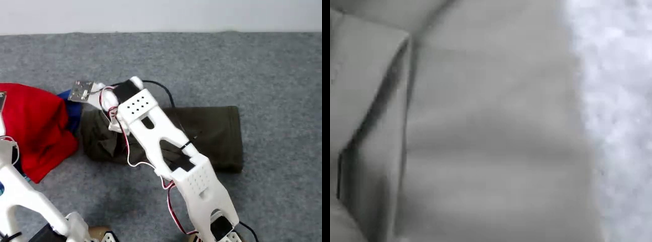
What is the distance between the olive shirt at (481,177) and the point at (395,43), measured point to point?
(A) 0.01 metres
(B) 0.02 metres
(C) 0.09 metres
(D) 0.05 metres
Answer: (D) 0.05 metres
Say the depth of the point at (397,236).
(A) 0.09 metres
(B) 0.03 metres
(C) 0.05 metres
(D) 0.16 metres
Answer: (D) 0.16 metres
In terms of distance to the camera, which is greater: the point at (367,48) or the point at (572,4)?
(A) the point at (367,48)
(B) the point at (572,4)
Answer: (B) the point at (572,4)
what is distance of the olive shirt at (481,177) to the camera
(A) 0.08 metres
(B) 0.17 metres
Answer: (B) 0.17 metres
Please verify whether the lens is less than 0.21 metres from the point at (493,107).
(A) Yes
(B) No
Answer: (A) Yes
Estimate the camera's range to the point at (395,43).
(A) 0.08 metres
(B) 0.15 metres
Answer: (B) 0.15 metres
